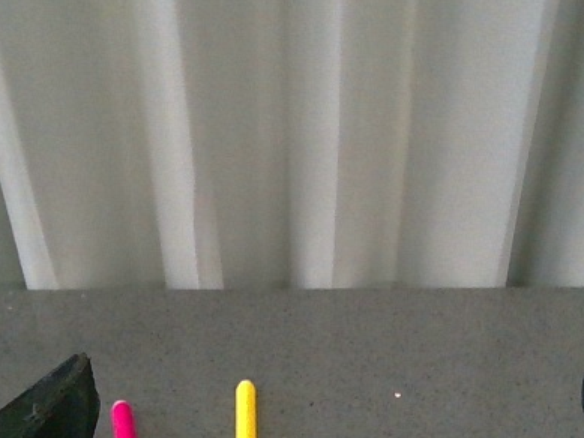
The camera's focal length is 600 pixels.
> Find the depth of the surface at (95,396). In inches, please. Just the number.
4.0
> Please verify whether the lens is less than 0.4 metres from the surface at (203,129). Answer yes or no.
No
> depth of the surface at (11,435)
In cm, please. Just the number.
7.5
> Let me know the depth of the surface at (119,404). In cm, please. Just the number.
47.0
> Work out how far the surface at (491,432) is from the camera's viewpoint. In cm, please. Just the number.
46.4
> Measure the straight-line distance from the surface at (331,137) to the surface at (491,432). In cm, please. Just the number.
29.4
